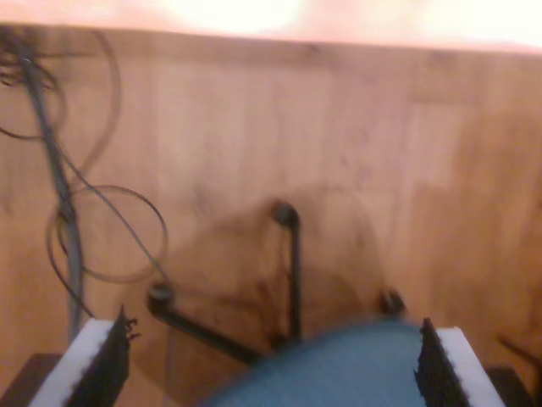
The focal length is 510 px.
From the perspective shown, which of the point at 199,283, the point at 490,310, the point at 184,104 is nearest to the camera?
the point at 184,104

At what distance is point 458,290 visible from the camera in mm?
499

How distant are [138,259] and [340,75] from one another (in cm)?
23.1

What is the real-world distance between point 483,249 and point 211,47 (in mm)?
310

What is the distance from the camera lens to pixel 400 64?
1.388 feet

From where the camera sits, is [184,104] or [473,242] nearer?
[184,104]

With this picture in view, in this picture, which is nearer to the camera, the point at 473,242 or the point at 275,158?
the point at 275,158

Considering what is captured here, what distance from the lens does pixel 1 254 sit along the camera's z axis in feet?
1.417

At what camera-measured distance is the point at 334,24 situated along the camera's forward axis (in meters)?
0.322

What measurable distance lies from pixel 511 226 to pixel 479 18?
230mm

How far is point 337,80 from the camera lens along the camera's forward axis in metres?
0.421

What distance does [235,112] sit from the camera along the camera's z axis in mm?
415

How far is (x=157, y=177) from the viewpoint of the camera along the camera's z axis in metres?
0.420

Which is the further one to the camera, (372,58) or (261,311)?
(261,311)

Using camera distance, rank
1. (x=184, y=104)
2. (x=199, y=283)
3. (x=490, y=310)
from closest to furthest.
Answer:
1. (x=184, y=104)
2. (x=199, y=283)
3. (x=490, y=310)

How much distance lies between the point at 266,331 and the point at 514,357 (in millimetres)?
262

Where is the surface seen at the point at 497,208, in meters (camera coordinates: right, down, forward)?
(0.203, 0.006, 0.480)

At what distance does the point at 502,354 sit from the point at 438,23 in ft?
1.176

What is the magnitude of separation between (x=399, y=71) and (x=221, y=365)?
0.305m

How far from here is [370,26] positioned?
325 mm

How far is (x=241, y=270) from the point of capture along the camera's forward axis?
0.454 meters

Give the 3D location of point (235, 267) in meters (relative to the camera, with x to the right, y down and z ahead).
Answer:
(-0.037, 0.058, 0.453)

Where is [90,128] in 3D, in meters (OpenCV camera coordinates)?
(-0.145, -0.057, 0.403)
